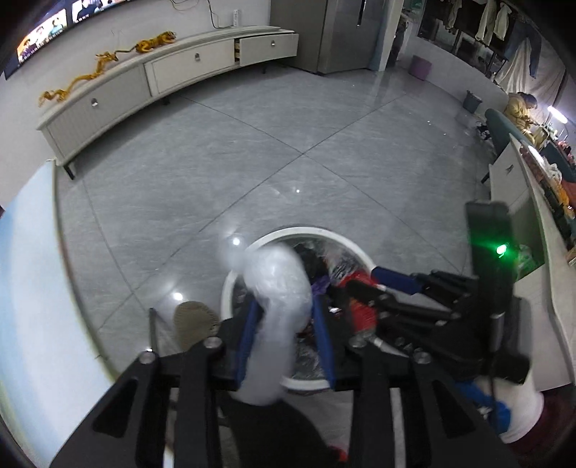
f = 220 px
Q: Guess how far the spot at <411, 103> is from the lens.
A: About 1.388 meters.
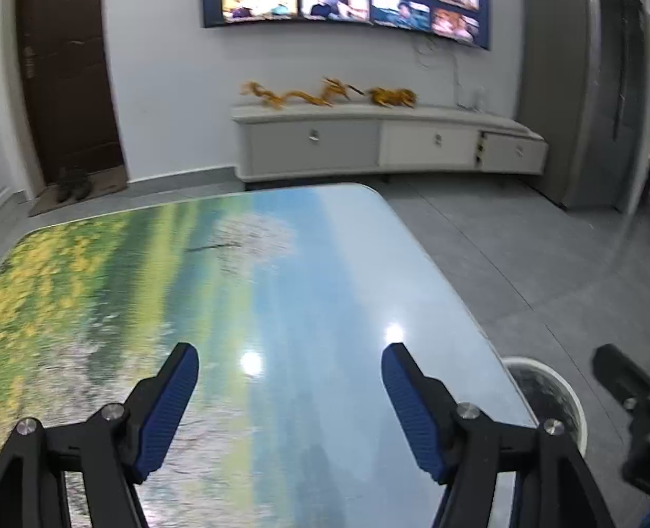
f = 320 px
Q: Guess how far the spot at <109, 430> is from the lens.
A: About 0.057 meters.
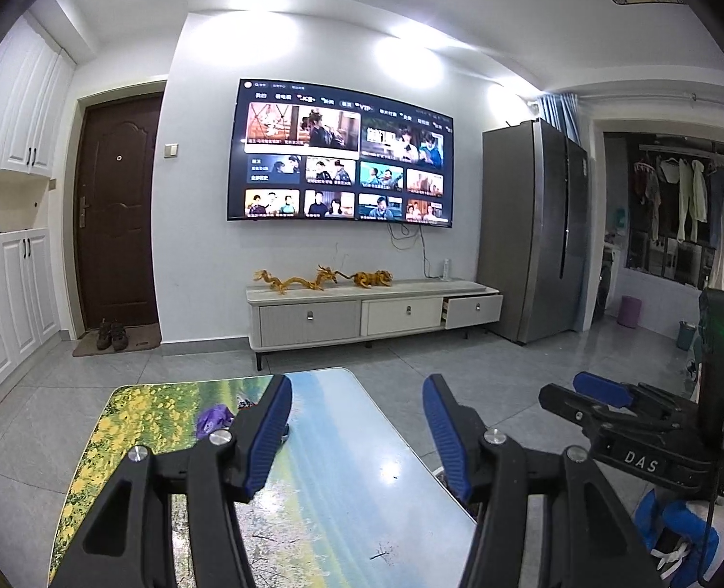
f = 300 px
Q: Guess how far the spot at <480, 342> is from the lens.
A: About 2.077 meters.
